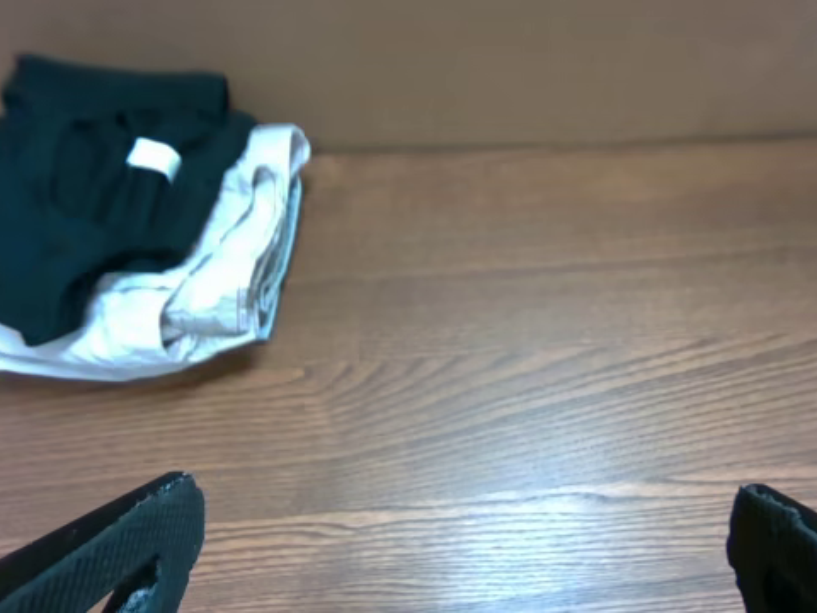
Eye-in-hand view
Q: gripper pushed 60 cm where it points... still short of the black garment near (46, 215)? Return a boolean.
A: False
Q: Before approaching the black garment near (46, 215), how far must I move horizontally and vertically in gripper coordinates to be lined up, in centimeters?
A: Left: 29.0 cm, down: 3.6 cm
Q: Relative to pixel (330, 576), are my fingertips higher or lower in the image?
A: Higher
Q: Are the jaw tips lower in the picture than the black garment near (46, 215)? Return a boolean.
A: True
